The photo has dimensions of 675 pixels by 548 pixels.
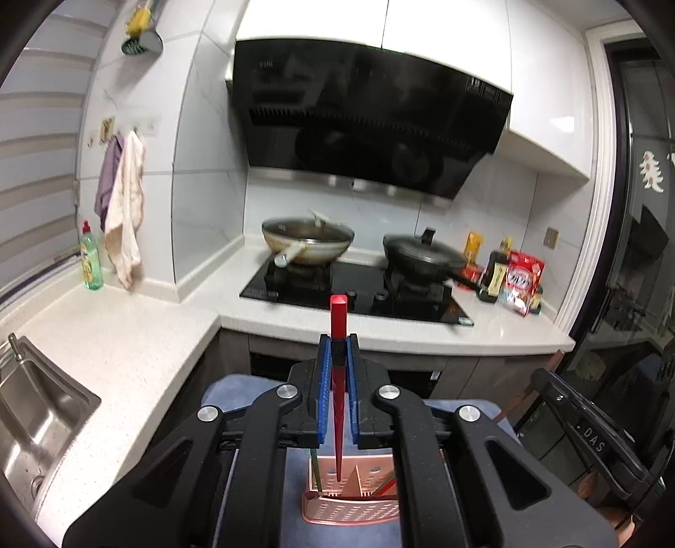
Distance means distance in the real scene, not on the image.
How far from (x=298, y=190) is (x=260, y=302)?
0.580 metres

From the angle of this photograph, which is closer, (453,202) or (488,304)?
(488,304)

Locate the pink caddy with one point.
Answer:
(349, 506)

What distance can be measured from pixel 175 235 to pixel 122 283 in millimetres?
283

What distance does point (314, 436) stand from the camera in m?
0.064

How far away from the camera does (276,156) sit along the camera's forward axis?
933 millimetres

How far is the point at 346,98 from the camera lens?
2.142ft

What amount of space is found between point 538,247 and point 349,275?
3.254 ft

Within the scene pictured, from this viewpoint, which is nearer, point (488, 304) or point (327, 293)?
point (327, 293)

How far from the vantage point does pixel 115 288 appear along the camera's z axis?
0.608m

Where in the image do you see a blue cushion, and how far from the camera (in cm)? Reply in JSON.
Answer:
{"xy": [236, 392], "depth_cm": 47.7}

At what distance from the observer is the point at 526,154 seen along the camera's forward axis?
798 mm

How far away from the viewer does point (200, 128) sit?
0.572 metres

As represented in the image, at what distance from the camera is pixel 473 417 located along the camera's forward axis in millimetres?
60

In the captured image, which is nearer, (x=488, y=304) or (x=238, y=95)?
(x=238, y=95)

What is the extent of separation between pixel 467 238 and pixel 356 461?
117.3 centimetres

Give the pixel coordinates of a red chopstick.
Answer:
(338, 379)

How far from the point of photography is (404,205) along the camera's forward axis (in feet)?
3.666

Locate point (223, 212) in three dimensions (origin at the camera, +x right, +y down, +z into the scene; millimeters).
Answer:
(-430, -228, 885)

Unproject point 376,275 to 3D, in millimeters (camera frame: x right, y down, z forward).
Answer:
(154, 7, 1057)
